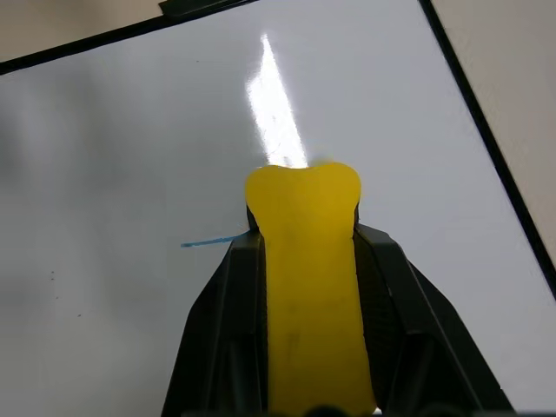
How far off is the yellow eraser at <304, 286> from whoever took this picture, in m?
0.084
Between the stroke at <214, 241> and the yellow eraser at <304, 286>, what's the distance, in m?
0.048
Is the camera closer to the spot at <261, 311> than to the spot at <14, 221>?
Yes.
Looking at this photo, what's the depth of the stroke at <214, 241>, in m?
0.122
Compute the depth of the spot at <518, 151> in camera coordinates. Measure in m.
0.131
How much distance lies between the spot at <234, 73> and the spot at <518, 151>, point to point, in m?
0.114
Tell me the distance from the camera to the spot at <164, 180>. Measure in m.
0.126
